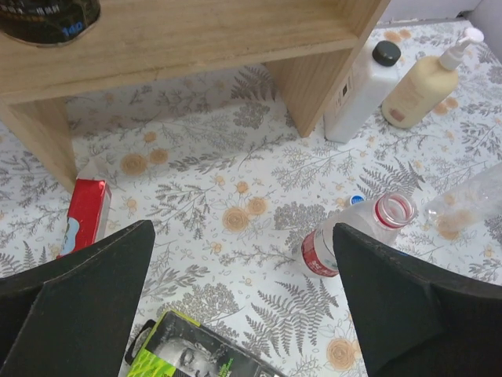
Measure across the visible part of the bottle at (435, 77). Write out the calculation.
True span ≈ 7.3 cm
Edges: (419, 60), (450, 92)
Span in the image = √((450 - 419)² + (92 - 60)²) = 45 px
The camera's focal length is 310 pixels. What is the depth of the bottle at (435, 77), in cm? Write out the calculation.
Depth = focal length × true span / span in the image = 310 × 7.3 / 45 = 50.3 cm
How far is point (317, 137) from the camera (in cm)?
55.7
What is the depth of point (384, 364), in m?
0.099
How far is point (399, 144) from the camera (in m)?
0.580
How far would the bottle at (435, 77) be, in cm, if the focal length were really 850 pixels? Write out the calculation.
Depth = focal length × true span / span in the image = 850 × 7.3 / 45 = 137.9 cm
